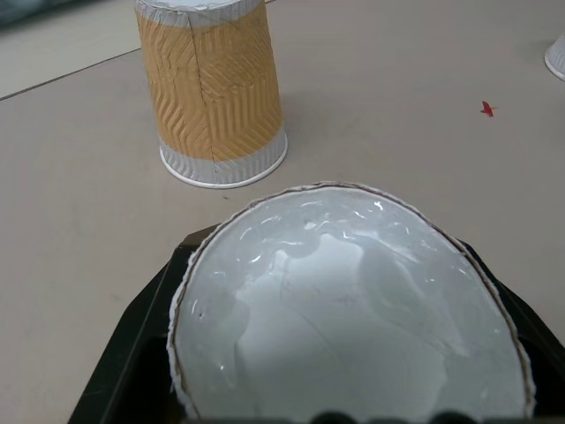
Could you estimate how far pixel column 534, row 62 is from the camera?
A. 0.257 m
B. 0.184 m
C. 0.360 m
A
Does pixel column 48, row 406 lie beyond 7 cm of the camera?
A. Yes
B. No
A
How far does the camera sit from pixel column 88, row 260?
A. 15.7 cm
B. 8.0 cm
A
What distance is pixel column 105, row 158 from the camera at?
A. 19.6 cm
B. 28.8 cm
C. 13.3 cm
A
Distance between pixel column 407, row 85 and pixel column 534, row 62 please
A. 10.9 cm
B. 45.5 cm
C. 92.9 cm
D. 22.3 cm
A
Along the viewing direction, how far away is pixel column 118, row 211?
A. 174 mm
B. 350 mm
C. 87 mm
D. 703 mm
A
